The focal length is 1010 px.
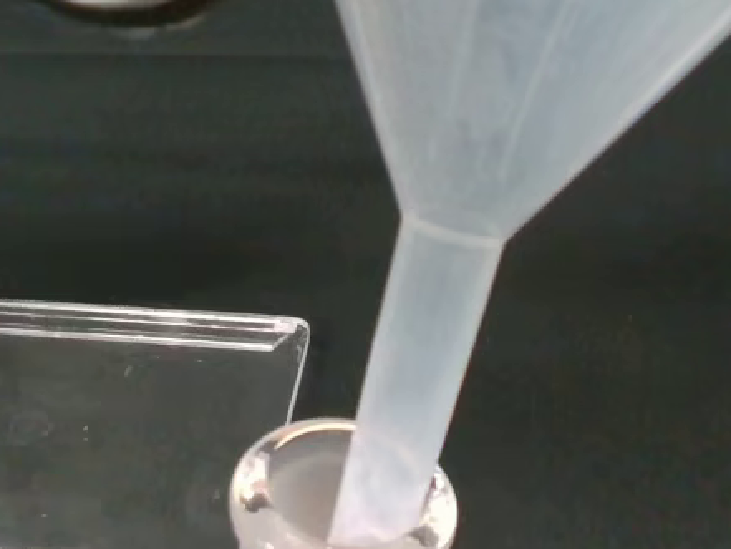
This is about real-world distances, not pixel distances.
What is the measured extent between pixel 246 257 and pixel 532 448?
4.90 inches

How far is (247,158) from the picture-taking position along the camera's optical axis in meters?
0.397

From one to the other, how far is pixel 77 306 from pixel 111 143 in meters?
0.116

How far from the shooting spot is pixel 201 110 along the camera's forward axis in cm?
43.6

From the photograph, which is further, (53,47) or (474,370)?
(53,47)

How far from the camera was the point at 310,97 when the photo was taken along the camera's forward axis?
0.449 m

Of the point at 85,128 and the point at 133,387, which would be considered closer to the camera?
the point at 133,387

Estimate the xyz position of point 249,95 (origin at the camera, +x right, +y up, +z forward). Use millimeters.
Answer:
(-51, 79, 450)

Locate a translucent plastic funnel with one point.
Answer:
(536, 73)

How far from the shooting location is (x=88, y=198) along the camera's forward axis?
1.213 feet

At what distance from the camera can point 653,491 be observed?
0.245 metres

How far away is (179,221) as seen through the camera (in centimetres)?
35.6

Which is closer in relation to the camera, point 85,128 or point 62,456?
point 62,456

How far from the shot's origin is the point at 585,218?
36.0 centimetres

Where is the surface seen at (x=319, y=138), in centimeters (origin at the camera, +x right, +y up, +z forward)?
(-1.9, 5.5, 41.4)

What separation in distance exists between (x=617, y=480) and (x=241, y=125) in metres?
0.237

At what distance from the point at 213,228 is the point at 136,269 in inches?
1.34

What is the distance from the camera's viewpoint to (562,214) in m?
0.362
